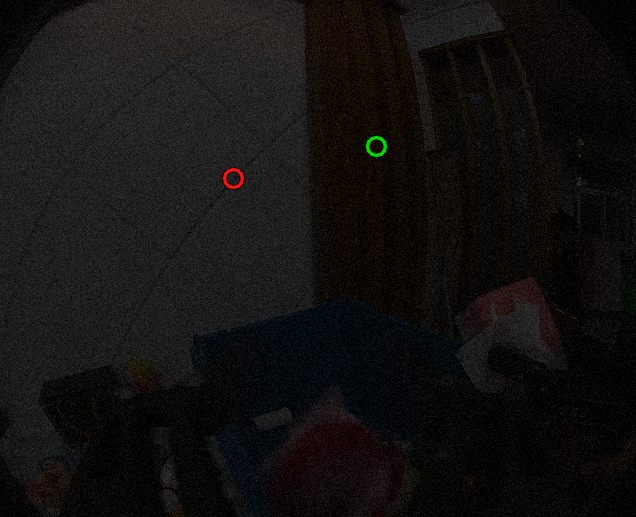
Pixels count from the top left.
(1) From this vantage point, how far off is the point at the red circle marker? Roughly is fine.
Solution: 64 cm
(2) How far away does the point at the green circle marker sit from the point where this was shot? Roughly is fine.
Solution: 71 cm
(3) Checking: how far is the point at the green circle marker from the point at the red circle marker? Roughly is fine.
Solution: 46 cm
